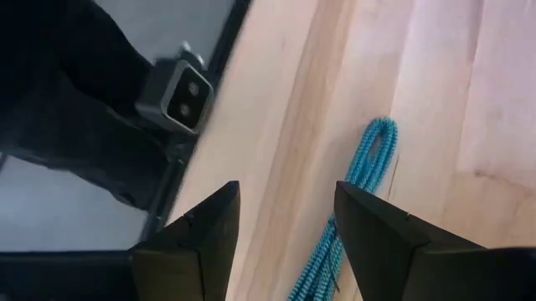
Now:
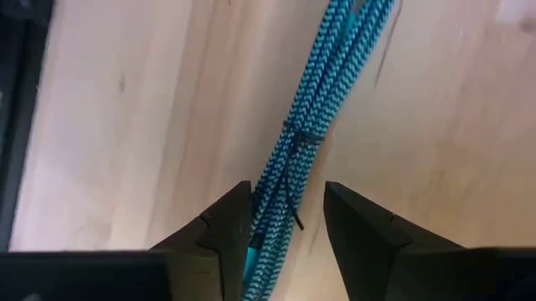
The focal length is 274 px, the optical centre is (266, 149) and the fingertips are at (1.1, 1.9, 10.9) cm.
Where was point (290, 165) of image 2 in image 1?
[331, 248]
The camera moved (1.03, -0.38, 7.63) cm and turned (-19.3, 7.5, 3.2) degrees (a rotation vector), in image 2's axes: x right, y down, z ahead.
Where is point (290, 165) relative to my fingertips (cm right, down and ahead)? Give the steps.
In image 1: (331, 248)
Lens distortion: small, but the shift is too small to rely on once the turn is undone
Depth by eye ≈ 10.5 cm
Right of the camera = (x - centre x) * depth / focal length = (290 - 266) * 10.5 / 274 = 0.9 cm
Down from the camera = (y - centre y) * depth / focal length = (165 - 149) * 10.5 / 274 = 0.6 cm
From the fingertips = (right, down, depth) - fingertips = (0.9, 0.6, 10.5) - (1.1, 1.9, 10.9) = (-0.2, -1.3, -0.4) cm
If I closed now, would that point be between the fingertips? maybe
